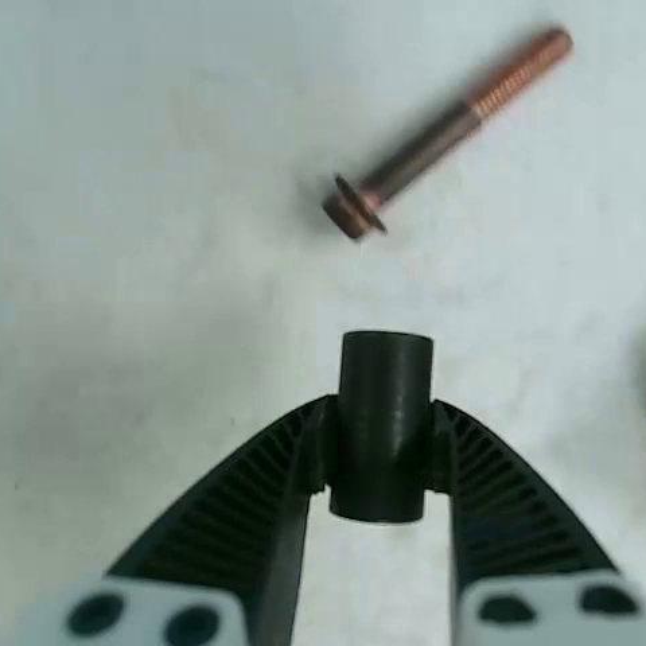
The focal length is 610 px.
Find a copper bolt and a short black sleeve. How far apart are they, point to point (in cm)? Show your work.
Copper bolt: at (447, 133), depth ≈ 16.0 cm
Short black sleeve: at (386, 405), depth ≈ 12.1 cm
Offset in the image plane ≈ 6.8 cm
Depth offset = 16.0 - 12.1 = 3.9 cm
Total distance = √(offset in the image plane² + depth offset²) = √(6.8² + 3.9²) = 7.8 cm
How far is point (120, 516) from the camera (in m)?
0.197
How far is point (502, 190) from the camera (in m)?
0.172
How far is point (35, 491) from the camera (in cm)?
19.5
